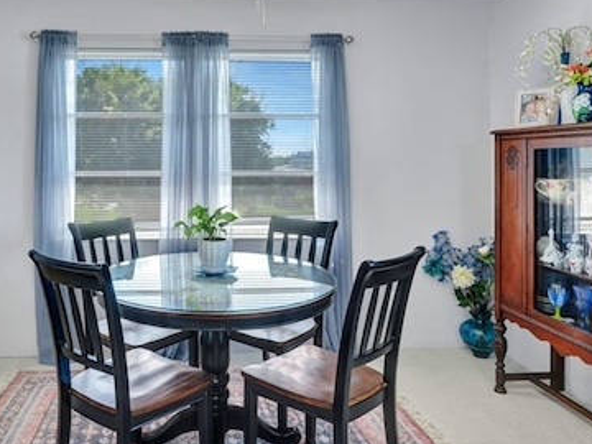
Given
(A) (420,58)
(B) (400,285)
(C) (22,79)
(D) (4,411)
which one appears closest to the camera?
(B) (400,285)

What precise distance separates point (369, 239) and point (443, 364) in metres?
0.93

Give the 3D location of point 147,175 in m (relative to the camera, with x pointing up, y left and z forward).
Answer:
(0.33, 1.04, 3.44)

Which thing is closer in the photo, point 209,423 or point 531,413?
point 209,423

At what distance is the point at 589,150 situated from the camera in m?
2.64

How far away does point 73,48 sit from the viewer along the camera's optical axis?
3.18 meters

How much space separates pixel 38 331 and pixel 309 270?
1.98m

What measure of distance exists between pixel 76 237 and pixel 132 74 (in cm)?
129

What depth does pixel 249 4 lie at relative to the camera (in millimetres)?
3451

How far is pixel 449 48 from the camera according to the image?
12.5 ft

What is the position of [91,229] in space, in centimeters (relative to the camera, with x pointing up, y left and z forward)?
(-5, 119, 282)

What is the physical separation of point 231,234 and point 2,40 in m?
2.07

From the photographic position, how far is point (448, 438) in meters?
2.81

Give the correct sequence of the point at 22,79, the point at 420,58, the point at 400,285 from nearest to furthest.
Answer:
the point at 400,285 → the point at 22,79 → the point at 420,58

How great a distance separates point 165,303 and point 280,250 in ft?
5.59

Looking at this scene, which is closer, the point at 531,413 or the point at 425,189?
the point at 531,413

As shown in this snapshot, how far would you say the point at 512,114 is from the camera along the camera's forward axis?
3.73 metres

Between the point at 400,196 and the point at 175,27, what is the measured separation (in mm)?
2001

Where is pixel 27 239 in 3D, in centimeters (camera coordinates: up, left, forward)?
(-13, 185, 328)

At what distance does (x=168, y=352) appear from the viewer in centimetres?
341

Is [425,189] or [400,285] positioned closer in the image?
[400,285]

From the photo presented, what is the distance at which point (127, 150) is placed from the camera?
134 inches

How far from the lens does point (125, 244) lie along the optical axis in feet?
11.2
